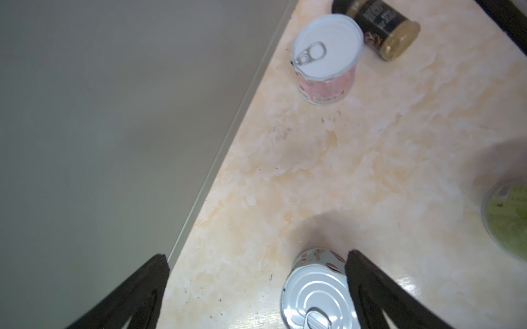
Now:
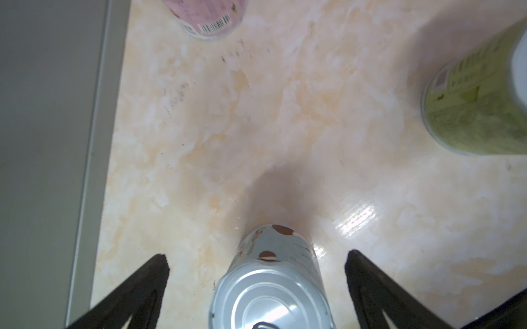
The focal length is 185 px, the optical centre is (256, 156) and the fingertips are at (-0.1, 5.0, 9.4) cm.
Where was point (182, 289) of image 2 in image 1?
[246, 269]
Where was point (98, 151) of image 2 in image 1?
[221, 154]
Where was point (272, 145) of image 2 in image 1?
[344, 191]
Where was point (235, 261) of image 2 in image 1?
[300, 263]
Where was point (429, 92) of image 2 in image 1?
[491, 197]
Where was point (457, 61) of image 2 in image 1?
[521, 182]
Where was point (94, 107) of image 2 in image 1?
[229, 127]
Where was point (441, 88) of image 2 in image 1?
[502, 198]
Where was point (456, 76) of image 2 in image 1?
[516, 194]
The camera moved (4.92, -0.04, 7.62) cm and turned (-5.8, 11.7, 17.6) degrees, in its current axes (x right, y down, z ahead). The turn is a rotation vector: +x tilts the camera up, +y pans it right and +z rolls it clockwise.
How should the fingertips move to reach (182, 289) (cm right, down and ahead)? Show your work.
Same point in image 1: (246, 269)
Lens distortion: small
With the camera's turn undone = (246, 269) rotated by (5.8, -11.7, -17.6) degrees = (240, 250)
Disparity in x = 240 − 182 = 58 px
Pixels from centre = 240 − 256 = -16 px
Depth = (focal length × move right − pixels from centre × move ahead) / disparity = (185 × 4.92 − (-16) × 7.62) / 58 = (910.2 − (-121.92)) / 58 = 1032.12 / 58 = 17.8 cm
Right of the camera ≈ -7.1 cm
Down from the camera ≈ 12.1 cm
From the fingertips = (right, down, depth) − fingertips = (-7.1, 12.1, 17.8) − (-0.1, 5.0, 9.4) = (-7.0, 7.1, 8.4) cm
Between the fingers? no
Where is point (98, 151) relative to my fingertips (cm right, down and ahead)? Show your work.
Same point in image 1: (221, 154)
Lens distortion: small
With the camera's turn undone = (221, 154) rotated by (5.8, -11.7, -17.6) degrees = (178, 152)
Disparity in x = 178 − 98 = 80 px
Pixels from centre = 178 − 256 = -78 px
Depth = (focal length × move right − pixels from centre × move ahead) / disparity = (185 × 4.92 − (-78) × 7.62) / 80 = (910.2 − (-594.36)) / 80 = 1504.56 / 80 = 18.8 cm
Right of the camera = (x − centre x) × depth / focal length = (98 − 256) × 18.8 / 185 = -16.1 cm
Down from the camera = (y − centre y) × depth / focal length = (151 − 156) × 18.8 / 185 = -0.5 cm
From the fingertips = (right, down, depth) − fingertips = (-16.1, -0.5, 18.8) − (-0.1, 5.0, 9.4) = (-16.0, -5.5, 9.4) cm
Between the fingers? no
